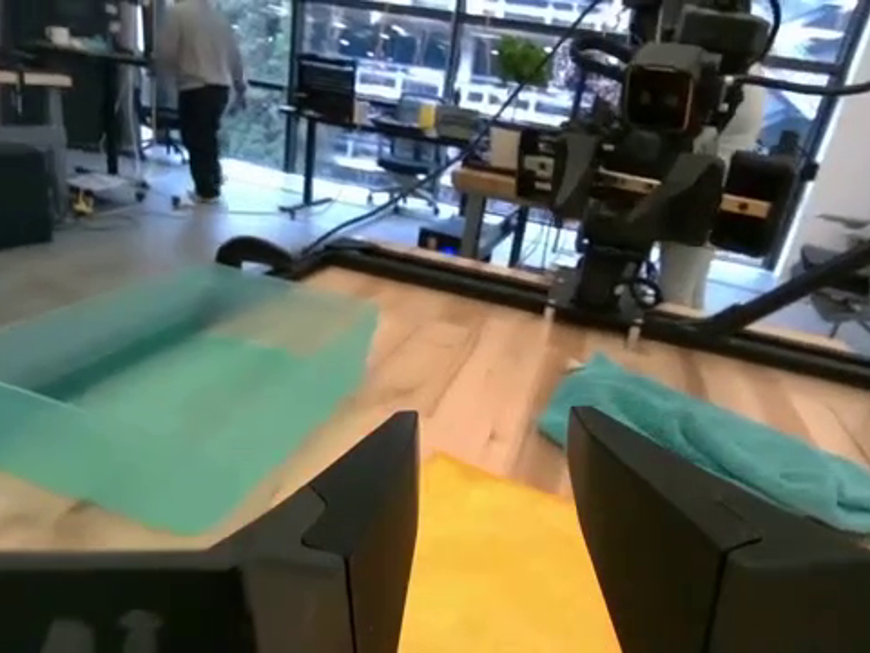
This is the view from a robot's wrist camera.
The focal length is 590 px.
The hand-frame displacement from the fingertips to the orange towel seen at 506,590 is 0.028 meters right, 0.187 meters down and 0.157 meters forward.
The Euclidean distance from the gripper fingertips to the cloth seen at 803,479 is 0.401 meters.
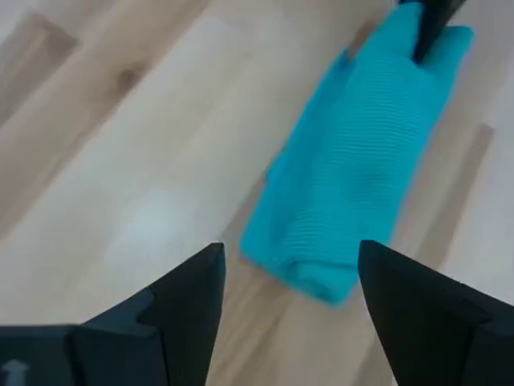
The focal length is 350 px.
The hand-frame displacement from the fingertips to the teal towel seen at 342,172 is 0.031 meters right, 0.009 meters up and 0.068 meters forward.
